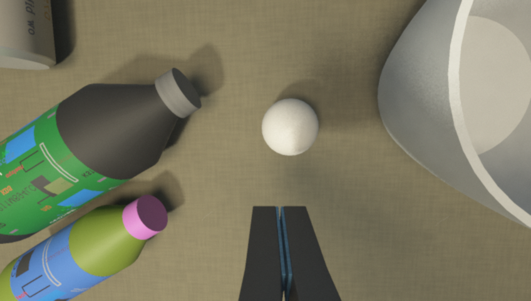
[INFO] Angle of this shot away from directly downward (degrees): 9°
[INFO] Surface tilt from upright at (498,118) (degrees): 90°
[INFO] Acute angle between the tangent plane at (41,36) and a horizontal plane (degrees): 82°
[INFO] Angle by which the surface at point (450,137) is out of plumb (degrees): 2°
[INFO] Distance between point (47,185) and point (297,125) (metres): 0.155 m
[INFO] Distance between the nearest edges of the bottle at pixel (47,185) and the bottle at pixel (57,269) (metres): 0.006 m
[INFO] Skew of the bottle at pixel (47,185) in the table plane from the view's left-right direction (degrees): 29°
